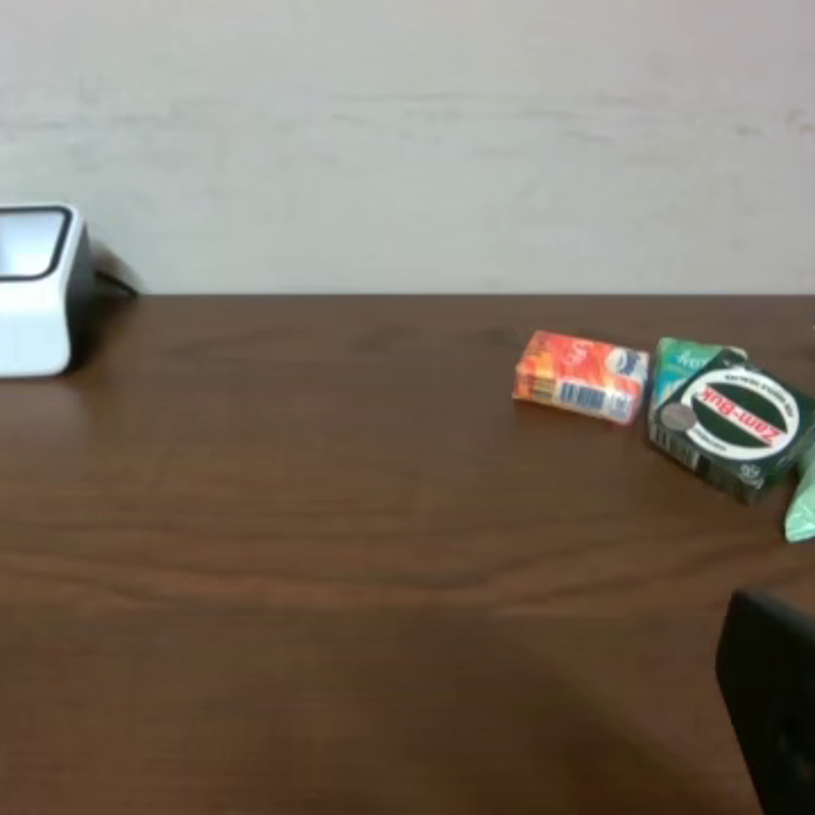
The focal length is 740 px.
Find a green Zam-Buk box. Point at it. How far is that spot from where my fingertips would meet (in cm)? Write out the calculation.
Where the fingertips would meet: at (324, 674), depth ≈ 9.5 cm
Green Zam-Buk box: at (736, 422), depth ≈ 38.1 cm
Forward = object depth - fingertip depth = 38.1 - 9.5 = 28.6 cm
Right of the fingertips ≈ 21.4 cm
Down from the fingertips ≈ -2.5 cm
Straight-line distance = √(forward² + right² + down²) = √(28.6² + 21.4² + (-2.5)²) = 35.8 cm
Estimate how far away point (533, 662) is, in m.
0.296
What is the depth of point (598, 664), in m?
0.295
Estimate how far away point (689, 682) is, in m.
0.286
